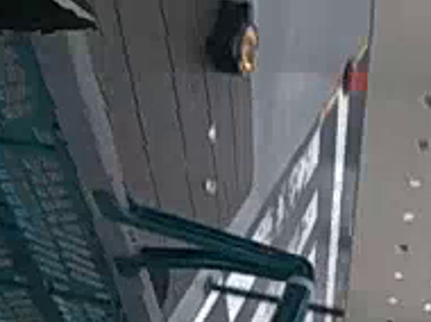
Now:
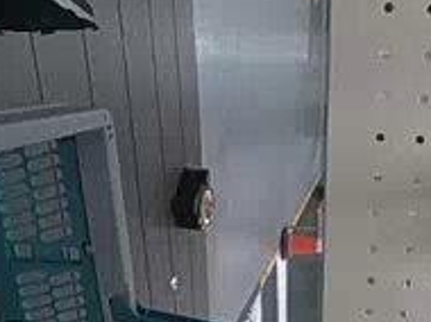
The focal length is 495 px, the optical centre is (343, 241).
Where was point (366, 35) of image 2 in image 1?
out of view
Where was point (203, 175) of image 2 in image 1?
[244, 10]
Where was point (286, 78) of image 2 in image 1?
out of view
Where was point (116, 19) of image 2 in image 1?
out of view
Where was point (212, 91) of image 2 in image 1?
out of view
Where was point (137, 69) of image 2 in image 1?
out of view
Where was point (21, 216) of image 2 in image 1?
out of view
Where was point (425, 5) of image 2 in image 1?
out of view
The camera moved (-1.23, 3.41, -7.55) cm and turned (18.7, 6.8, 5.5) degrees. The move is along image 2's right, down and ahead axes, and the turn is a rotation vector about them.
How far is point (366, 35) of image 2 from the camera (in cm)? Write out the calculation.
Match in image 1: out of view, so can't triangulate
Estimated depth ≈ 33.5 cm
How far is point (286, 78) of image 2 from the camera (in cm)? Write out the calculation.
Match in image 1: out of view, so can't triangulate
Estimated depth ≈ 297.1 cm
